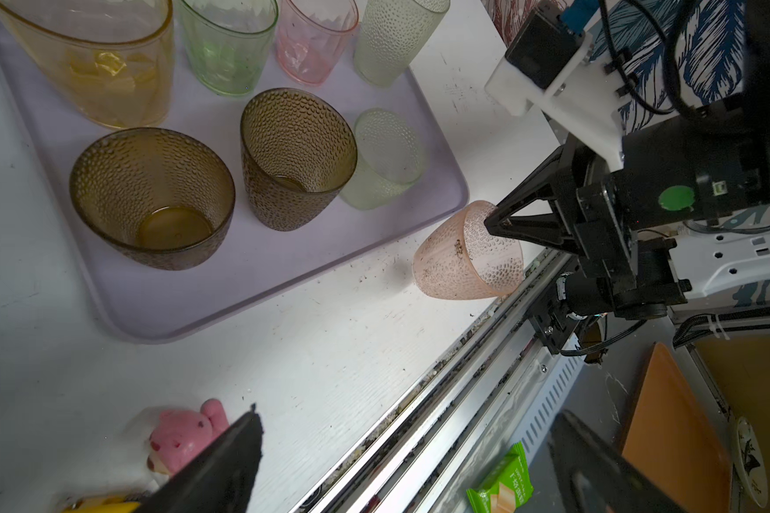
[request] Is there more horizontal room between the tray at pixel (154, 305) and the left edge of the photo than between it and the right edge?
[reply] no
[request] Seen from the wrist camera, if the arm fetches the pink toy and brings it back to the gripper's starting point, is the trip back a move to the left?
[reply] no
[request] Does moving the pink toy to the image centre require decreasing its x-coordinate?
[reply] no
